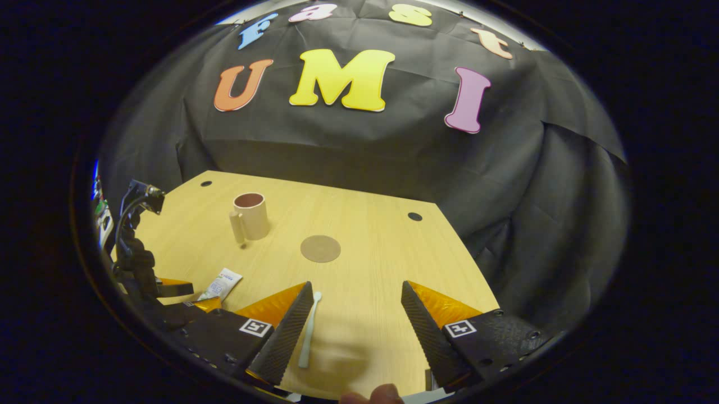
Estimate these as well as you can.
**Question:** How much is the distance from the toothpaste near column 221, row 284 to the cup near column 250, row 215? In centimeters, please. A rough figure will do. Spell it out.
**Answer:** eighteen centimetres

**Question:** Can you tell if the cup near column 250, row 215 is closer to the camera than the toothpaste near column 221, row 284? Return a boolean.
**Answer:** false

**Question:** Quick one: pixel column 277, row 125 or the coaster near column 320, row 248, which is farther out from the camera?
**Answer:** pixel column 277, row 125

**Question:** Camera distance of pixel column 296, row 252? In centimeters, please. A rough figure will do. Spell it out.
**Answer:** thirty-seven centimetres

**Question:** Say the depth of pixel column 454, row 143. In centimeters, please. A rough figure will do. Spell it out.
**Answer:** fifty-six centimetres

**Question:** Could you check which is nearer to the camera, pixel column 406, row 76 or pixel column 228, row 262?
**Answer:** pixel column 228, row 262

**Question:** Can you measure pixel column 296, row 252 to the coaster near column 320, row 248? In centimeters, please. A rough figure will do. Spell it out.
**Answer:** six centimetres

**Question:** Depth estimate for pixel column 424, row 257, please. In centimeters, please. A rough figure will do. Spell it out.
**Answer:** forty-one centimetres

